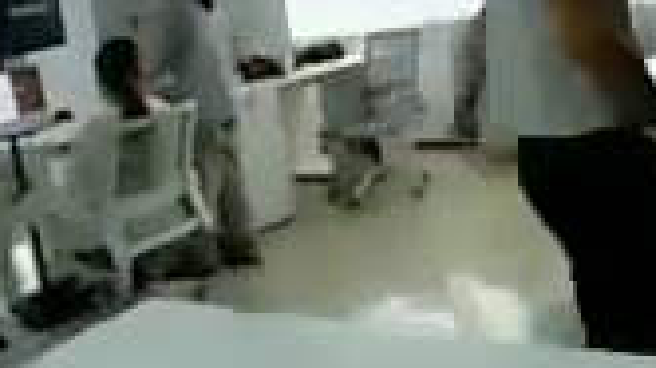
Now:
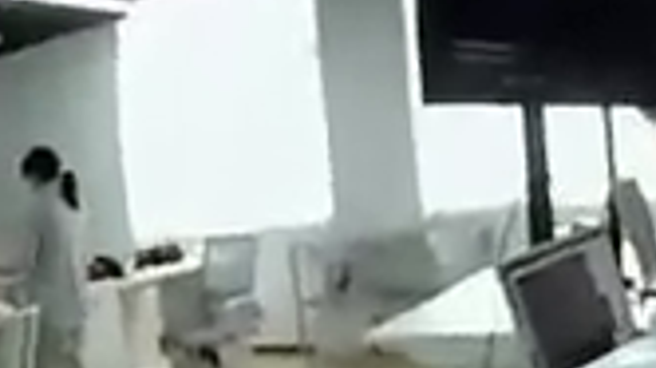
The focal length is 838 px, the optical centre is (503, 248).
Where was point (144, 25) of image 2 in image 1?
out of view
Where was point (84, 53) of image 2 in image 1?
out of view
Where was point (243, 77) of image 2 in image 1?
out of view
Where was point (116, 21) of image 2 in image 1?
out of view
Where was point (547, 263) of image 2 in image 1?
out of view
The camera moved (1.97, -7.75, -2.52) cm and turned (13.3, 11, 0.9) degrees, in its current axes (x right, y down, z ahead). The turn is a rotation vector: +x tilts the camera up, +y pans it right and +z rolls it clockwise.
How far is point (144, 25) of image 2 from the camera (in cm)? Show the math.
Match in image 1: out of view, so can't triangulate
Depth ≈ 540.5 cm
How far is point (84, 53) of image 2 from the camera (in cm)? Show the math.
Match in image 1: out of view, so can't triangulate
Depth ≈ 543.7 cm
